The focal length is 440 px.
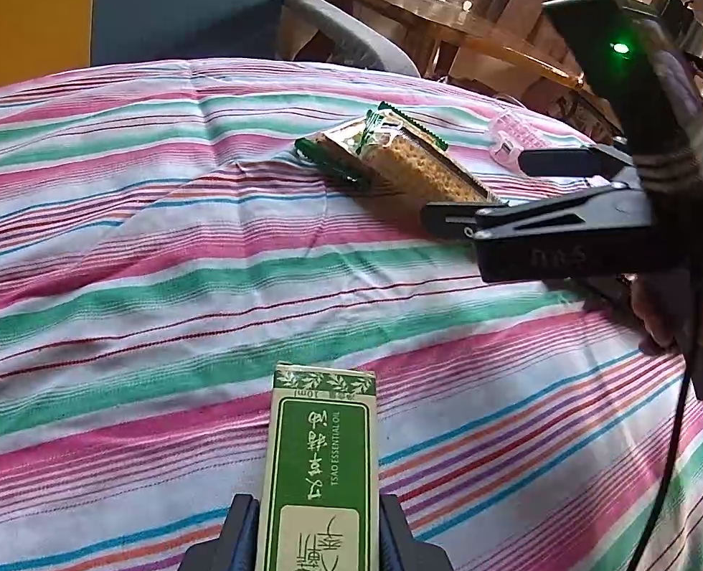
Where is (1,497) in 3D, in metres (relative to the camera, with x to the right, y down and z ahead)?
(-0.109, 0.059, 0.093)

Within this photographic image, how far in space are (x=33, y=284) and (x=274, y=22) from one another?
84.0 centimetres

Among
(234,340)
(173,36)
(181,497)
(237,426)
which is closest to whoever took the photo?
(181,497)

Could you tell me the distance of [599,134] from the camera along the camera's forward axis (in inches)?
55.58

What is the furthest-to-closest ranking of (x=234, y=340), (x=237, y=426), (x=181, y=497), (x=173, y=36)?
(x=173, y=36)
(x=234, y=340)
(x=237, y=426)
(x=181, y=497)

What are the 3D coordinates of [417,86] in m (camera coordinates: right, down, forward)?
(0.072, -0.215, 0.433)

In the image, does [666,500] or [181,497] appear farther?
[666,500]

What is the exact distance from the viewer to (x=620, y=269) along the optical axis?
0.131 metres

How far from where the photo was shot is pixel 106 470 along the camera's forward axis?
112 millimetres

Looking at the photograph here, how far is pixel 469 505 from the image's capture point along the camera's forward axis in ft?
0.455

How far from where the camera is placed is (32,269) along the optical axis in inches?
6.11

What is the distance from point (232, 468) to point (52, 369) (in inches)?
3.00

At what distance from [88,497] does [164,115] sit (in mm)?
246

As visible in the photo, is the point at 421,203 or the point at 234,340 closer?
the point at 234,340

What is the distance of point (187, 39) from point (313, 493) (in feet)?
2.909

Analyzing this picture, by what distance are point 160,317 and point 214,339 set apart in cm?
2.4

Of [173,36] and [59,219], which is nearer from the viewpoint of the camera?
[59,219]

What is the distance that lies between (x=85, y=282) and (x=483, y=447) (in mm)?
175

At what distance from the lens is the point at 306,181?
24.9 cm

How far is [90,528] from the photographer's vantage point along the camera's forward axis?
9.8cm

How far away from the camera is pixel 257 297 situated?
0.589 ft

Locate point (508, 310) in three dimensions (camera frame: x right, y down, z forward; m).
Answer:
(0.082, 0.010, 0.221)

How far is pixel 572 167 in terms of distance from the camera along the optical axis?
231 mm
